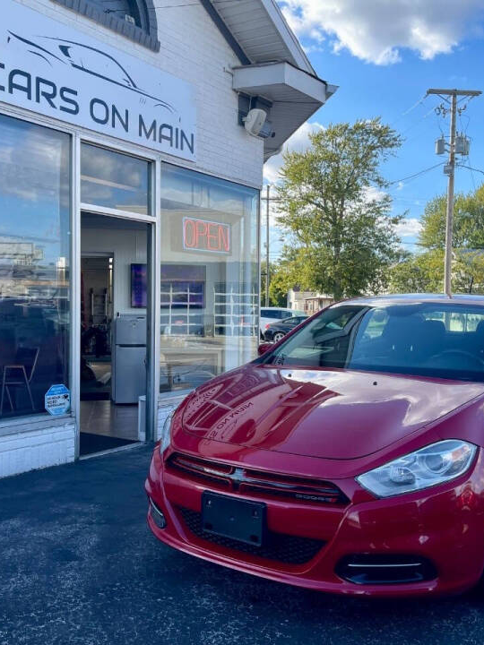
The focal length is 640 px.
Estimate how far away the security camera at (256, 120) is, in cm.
753.5
